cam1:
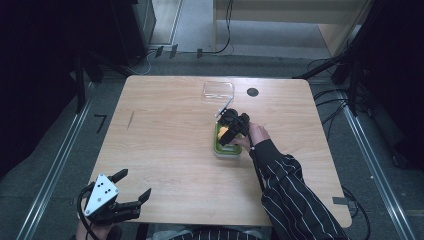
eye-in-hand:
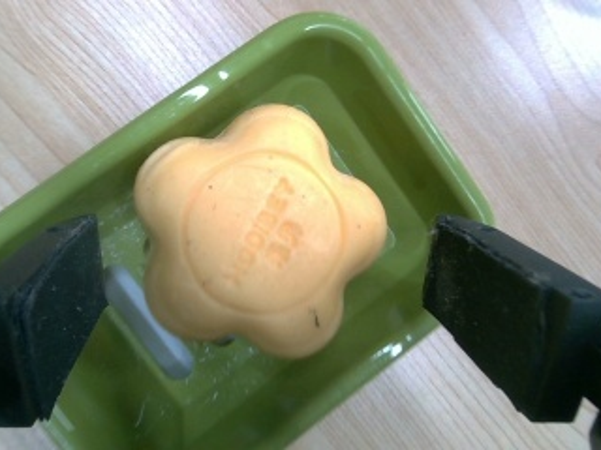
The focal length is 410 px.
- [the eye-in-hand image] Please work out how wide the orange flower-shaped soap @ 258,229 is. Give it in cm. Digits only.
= 6.2
